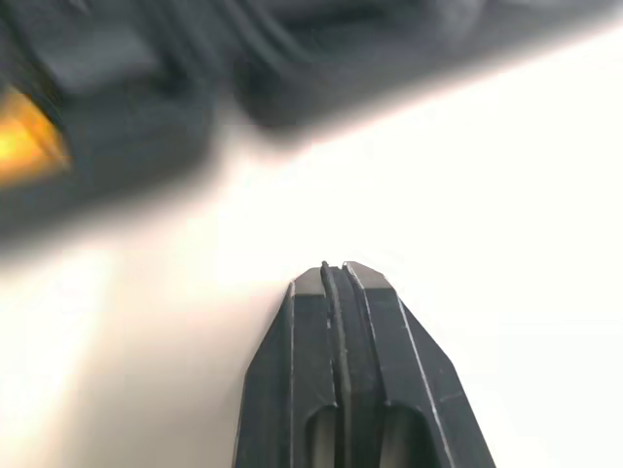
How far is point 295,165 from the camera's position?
0.122 m

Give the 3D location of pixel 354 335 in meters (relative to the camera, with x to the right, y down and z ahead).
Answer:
(0.007, 0.017, 0.066)

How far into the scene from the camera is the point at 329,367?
0.061 m

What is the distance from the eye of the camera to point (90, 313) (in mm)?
96

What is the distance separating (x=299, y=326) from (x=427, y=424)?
0.99 inches

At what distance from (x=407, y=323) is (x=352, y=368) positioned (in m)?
0.014

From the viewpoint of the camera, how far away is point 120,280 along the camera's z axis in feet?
0.319

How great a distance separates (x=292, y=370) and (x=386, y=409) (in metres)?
0.016

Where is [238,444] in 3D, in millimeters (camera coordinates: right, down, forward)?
(-11, 30, 54)

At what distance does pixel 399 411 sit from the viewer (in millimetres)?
56

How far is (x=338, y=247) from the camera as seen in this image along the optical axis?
11.1 cm

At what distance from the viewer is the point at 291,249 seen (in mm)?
109

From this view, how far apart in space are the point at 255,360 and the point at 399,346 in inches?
0.96

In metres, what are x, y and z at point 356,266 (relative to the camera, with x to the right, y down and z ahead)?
(0.010, 0.007, 0.088)

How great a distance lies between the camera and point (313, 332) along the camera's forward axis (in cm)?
6.6

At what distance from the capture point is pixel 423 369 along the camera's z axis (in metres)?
0.062
